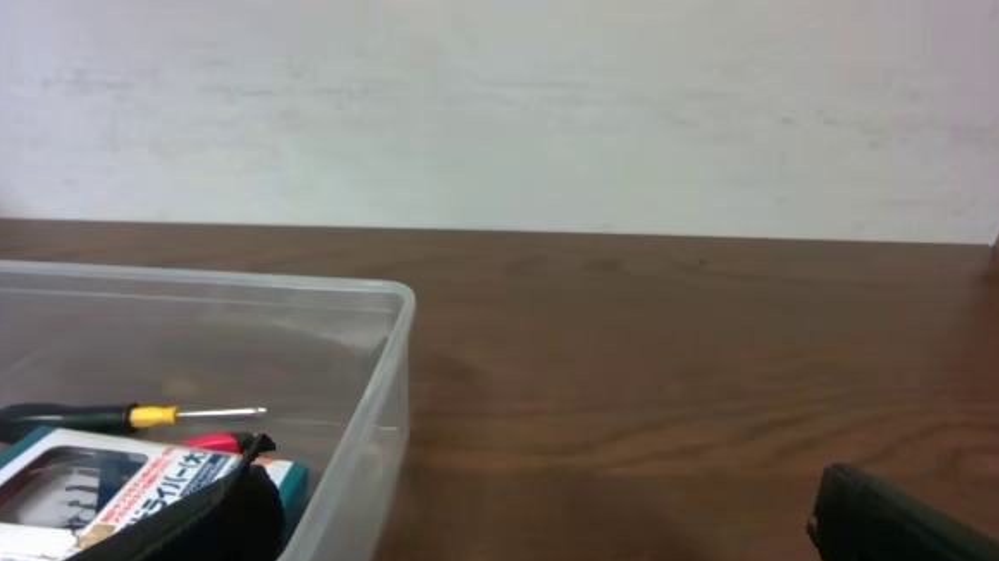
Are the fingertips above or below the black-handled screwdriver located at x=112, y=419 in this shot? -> below
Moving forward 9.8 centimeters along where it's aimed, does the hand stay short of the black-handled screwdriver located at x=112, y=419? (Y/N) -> Y
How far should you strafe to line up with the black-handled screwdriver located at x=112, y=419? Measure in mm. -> left by 244
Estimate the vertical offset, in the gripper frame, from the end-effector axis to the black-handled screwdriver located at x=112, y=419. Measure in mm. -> down by 116
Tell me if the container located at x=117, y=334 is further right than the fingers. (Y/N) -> N
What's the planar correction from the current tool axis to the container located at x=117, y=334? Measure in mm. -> left by 241, down by 73
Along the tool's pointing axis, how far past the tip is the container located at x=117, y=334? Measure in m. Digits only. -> 0.204
